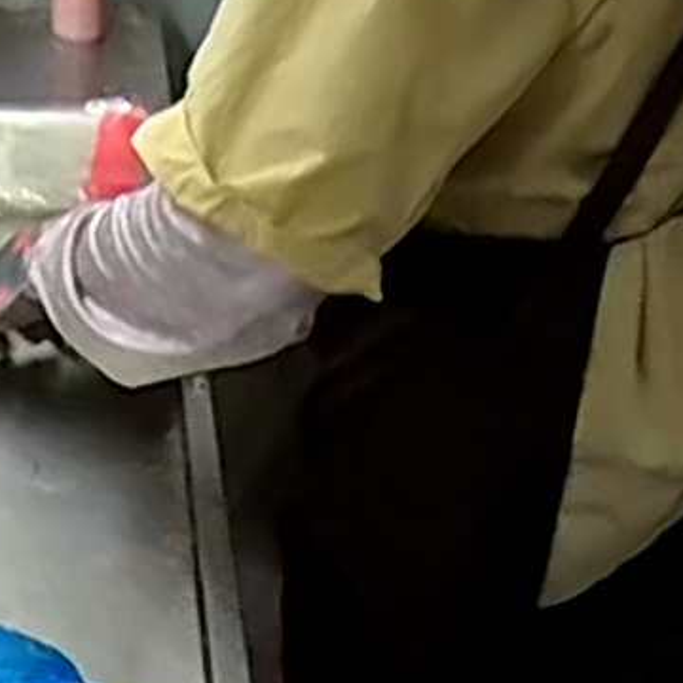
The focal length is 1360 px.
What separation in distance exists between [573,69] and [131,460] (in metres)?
0.365

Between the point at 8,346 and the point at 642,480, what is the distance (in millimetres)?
441

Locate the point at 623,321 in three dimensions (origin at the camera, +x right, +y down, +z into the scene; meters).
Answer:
(0.167, -0.010, 0.837)

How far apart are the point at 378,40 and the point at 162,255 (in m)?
0.146

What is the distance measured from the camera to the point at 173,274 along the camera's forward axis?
0.673 metres

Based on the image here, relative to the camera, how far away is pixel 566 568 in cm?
93.7

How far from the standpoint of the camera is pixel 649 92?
752 mm

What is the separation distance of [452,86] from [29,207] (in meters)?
0.590

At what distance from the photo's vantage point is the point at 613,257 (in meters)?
0.829

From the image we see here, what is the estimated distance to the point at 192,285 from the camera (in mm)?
673

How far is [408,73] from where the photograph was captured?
62.9 centimetres

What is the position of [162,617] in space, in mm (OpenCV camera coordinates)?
(-102, 157, 760)

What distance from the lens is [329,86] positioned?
2.046 feet

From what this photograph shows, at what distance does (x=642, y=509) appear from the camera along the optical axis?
90.0cm

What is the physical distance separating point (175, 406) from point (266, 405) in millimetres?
74

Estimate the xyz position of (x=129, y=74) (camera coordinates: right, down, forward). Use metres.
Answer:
(-0.247, -0.308, 1.604)

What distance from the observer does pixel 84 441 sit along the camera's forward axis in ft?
2.921

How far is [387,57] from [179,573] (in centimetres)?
32.7
